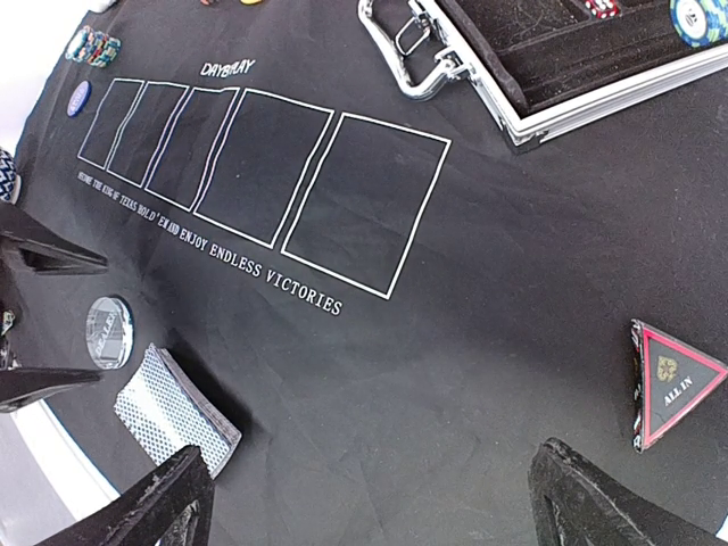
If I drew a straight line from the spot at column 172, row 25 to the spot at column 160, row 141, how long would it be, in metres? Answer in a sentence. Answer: The segment joining the spot at column 172, row 25 and the spot at column 160, row 141 has a length of 0.149 m.
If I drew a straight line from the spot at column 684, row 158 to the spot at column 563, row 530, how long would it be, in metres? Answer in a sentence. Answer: The segment joining the spot at column 684, row 158 and the spot at column 563, row 530 has a length of 0.201 m.
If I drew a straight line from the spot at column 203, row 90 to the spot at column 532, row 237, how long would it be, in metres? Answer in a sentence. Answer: The segment joining the spot at column 203, row 90 and the spot at column 532, row 237 has a length of 0.268 m.
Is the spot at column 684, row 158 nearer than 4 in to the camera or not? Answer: no
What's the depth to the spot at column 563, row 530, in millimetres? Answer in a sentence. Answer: The camera is separated from the spot at column 563, row 530 by 75 mm.
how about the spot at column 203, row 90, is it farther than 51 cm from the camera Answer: no
